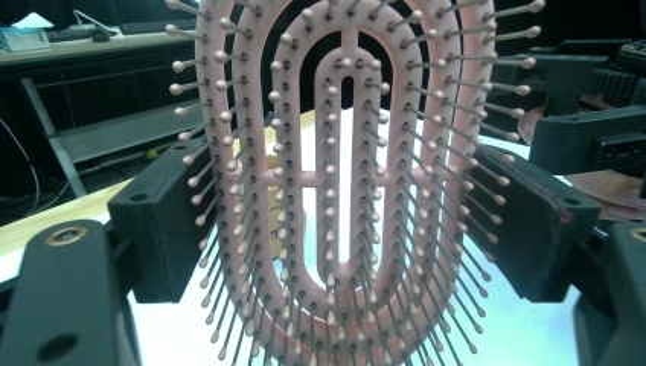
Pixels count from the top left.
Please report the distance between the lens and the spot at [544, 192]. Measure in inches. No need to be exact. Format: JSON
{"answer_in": 3}
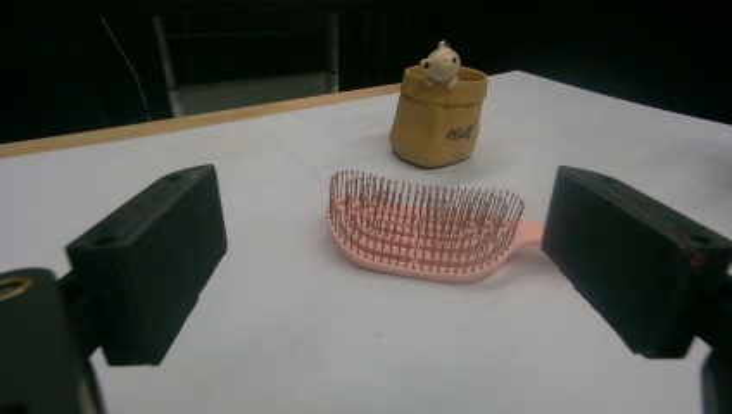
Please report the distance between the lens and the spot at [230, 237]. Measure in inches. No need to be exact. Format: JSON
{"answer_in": 10}
